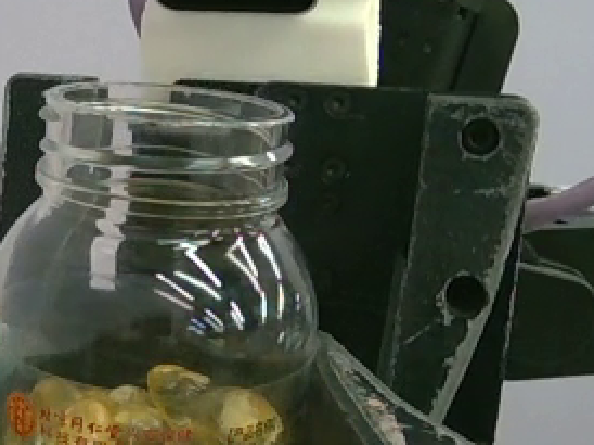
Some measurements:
Which is the more distant of the spot at pixel [399, 14] and the spot at pixel [81, 387]? the spot at pixel [399, 14]
Camera distance of the spot at pixel [530, 441]? 29.6 inches
Quick one: depth of the spot at pixel [504, 322]? 7.3 inches
Could you work out the distance between the spot at pixel [399, 14] and the spot at pixel [150, 315]? 6.8 inches
What's the z-distance of the spot at pixel [72, 233] from the camera? 4.3 inches
From where this photo was taken, how far away is the spot at pixel [150, 315]? 4.2 inches
